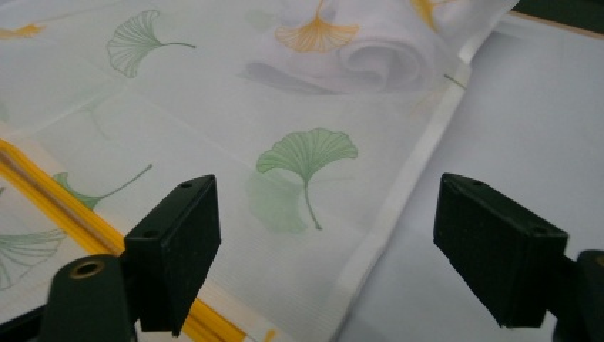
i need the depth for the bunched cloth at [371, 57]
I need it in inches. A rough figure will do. 8 in
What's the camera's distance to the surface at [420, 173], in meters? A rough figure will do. 0.18 m
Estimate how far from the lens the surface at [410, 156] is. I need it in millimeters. 182 mm
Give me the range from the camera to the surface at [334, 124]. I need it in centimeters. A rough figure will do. 20 cm
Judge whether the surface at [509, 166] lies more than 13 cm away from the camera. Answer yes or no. yes
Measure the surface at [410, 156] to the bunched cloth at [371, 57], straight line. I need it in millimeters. 76 mm
